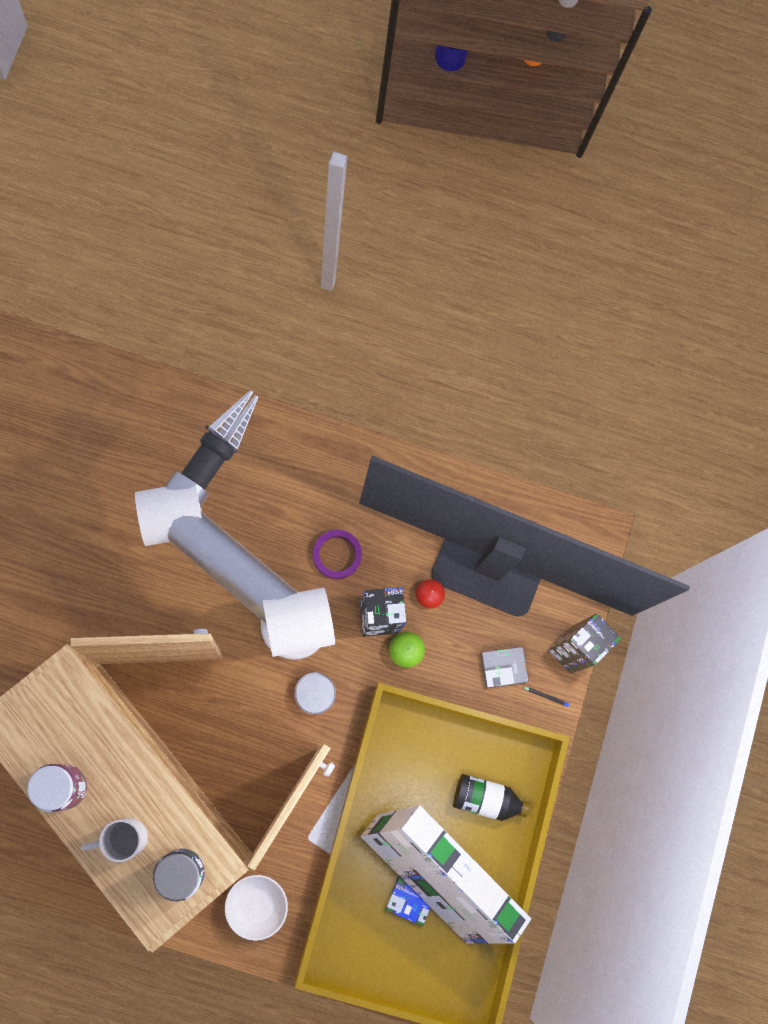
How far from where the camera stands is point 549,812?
8.181ft

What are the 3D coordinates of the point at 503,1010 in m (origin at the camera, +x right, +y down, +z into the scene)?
(0.229, 0.956, 2.411)

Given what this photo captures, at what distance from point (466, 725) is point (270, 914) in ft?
1.775

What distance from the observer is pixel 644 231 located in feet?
12.021

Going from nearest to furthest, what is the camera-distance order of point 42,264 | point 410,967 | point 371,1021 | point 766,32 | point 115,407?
point 410,967 → point 115,407 → point 371,1021 → point 42,264 → point 766,32

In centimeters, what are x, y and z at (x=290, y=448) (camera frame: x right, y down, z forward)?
(-19.9, -13.5, 268.2)

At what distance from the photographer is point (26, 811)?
8.177ft

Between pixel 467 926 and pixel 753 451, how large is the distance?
5.686 ft

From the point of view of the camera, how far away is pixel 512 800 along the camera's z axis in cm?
250.2

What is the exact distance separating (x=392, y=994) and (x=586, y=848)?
86.5cm

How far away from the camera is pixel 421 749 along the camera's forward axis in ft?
8.436

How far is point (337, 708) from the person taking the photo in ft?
8.459

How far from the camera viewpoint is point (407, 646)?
2.546 meters

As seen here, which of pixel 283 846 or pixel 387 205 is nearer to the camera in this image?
pixel 283 846

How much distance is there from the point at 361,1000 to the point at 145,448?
3.905 feet

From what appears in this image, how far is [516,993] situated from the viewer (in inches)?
126.29

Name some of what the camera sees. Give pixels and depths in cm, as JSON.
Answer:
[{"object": "monitor", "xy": [505, 542], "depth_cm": 238.8}, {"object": "jar", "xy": [178, 874], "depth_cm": 202.3}]

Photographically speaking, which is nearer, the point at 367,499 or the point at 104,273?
the point at 367,499
